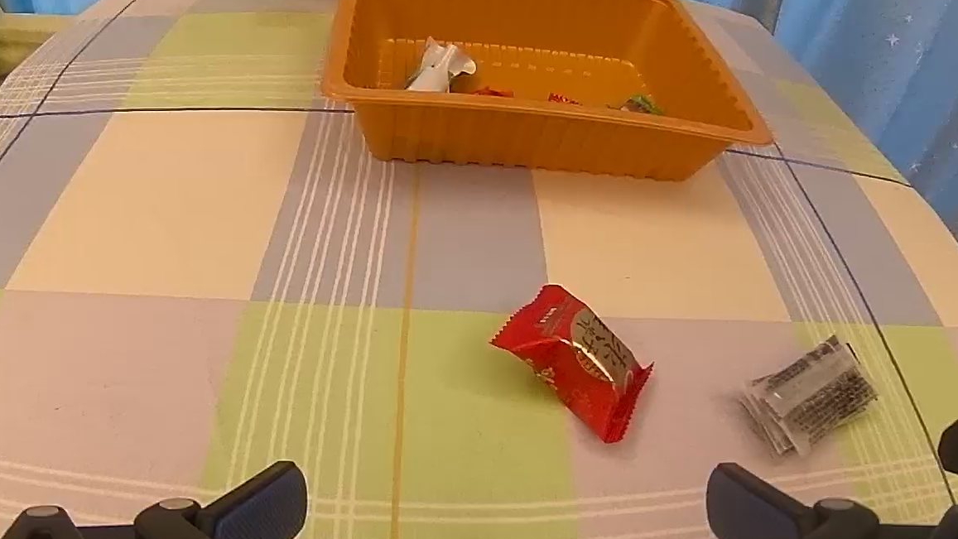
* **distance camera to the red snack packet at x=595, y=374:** 249 mm
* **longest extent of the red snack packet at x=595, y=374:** 64 mm
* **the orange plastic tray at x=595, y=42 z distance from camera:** 483 mm
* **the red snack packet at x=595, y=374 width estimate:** 34 mm
